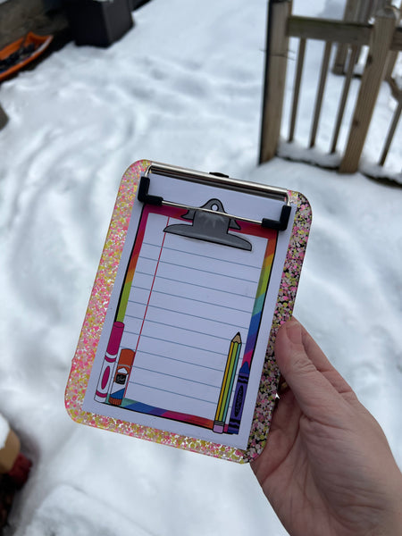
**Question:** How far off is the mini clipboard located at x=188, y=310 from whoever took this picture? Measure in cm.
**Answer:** About 33.2 centimeters.

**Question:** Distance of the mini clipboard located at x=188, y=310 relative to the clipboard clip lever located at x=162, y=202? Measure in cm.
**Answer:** Approximately 7.4 centimeters.

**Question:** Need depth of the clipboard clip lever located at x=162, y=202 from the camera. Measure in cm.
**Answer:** I'd say 33.3 centimeters.

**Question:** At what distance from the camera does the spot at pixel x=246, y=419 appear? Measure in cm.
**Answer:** Roughly 32.5 centimeters from the viewpoint.

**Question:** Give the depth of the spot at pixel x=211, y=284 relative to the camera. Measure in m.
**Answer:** It's 0.332 meters away.

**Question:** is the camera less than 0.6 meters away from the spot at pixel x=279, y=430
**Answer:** Yes

